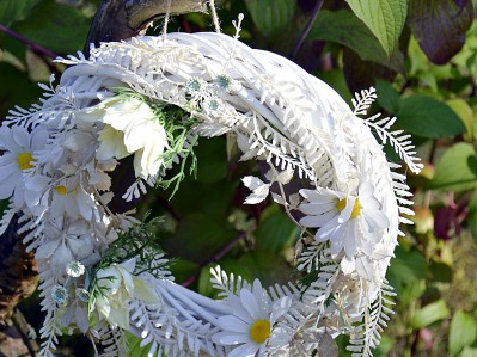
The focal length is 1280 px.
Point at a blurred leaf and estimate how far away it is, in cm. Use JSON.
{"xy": [349, 35], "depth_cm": 94.4}
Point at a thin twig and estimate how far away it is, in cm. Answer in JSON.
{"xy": [214, 258], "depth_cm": 100.0}
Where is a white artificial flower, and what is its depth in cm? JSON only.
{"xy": [248, 328], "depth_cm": 82.1}
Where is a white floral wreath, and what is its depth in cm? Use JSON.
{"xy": [161, 143], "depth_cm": 74.3}
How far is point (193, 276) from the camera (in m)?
0.99
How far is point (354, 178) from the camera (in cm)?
77.5
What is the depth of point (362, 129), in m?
0.79
